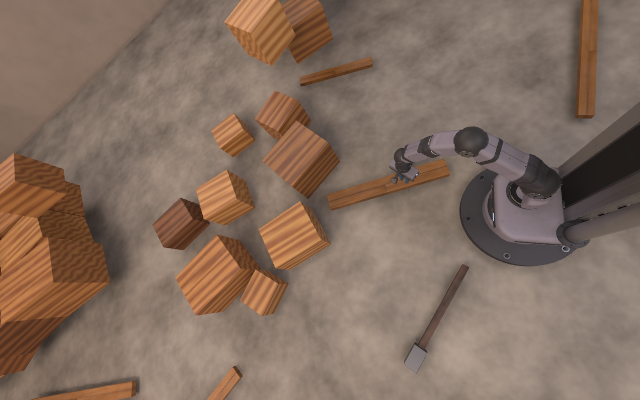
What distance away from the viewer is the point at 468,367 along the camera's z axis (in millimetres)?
1145

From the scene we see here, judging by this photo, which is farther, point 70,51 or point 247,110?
point 70,51

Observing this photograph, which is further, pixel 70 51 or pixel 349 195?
pixel 70 51

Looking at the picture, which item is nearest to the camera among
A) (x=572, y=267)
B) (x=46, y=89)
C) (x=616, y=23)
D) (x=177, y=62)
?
(x=572, y=267)

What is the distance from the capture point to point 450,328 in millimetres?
1204

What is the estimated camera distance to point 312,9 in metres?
1.550

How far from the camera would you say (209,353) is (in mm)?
1542

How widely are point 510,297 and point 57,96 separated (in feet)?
13.680

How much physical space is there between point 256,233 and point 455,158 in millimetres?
1211

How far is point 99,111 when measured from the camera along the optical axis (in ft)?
8.604

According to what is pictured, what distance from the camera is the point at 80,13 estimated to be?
244.9 cm

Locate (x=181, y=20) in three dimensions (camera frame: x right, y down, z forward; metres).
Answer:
(-1.346, -1.745, 2.610)

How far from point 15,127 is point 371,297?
3.873m

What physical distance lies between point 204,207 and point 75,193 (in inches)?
50.18

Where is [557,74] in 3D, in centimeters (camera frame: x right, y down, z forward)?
(120.5, -63.7, 136.2)

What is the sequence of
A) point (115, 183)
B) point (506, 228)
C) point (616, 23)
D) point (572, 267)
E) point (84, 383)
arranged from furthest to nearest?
point (115, 183) > point (84, 383) > point (616, 23) > point (572, 267) > point (506, 228)

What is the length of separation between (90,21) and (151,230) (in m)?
2.190

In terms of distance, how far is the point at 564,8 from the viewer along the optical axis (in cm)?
144.5

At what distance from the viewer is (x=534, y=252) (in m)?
1.146

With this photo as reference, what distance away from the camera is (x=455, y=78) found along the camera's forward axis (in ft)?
5.027

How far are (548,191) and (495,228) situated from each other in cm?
22.7

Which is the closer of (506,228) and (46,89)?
(506,228)

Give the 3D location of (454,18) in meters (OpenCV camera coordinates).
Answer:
(0.824, -1.112, 1.644)
